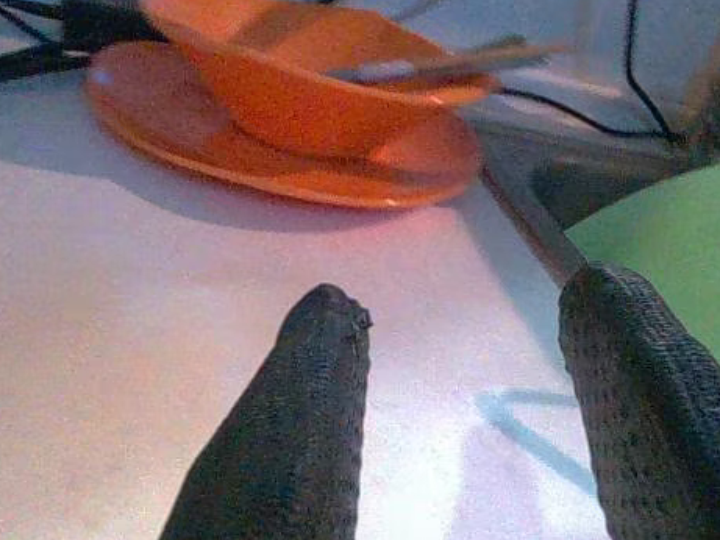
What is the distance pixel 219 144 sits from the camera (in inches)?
12.56

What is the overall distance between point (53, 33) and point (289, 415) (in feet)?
1.389

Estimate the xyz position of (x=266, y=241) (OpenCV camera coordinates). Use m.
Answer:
(-0.039, -0.012, 0.274)

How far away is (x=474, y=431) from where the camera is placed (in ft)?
0.680

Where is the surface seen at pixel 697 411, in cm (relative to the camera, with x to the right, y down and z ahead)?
(3.5, 1.5, 6.2)

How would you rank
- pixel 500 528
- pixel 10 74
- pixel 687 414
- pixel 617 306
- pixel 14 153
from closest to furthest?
1. pixel 687 414
2. pixel 617 306
3. pixel 500 528
4. pixel 14 153
5. pixel 10 74

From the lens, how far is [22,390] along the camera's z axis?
0.592ft

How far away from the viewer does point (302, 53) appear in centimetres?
40.3

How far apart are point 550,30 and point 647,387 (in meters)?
0.518

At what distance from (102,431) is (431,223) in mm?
198

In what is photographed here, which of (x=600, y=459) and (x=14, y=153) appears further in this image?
(x=14, y=153)

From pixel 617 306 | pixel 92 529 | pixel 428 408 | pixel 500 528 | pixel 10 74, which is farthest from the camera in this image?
pixel 10 74

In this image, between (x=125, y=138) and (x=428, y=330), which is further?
(x=125, y=138)

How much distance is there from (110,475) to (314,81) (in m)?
0.165

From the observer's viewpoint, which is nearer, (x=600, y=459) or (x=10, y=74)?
(x=600, y=459)

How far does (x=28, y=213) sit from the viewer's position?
0.257 m

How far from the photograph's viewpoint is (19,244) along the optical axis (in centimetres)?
23.9

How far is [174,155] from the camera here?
288 mm

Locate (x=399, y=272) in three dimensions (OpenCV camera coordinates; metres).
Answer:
(0.018, 0.001, 0.280)

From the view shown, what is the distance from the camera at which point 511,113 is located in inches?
20.86

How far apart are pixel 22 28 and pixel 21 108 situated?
0.119m

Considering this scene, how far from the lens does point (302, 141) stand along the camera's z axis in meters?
0.316
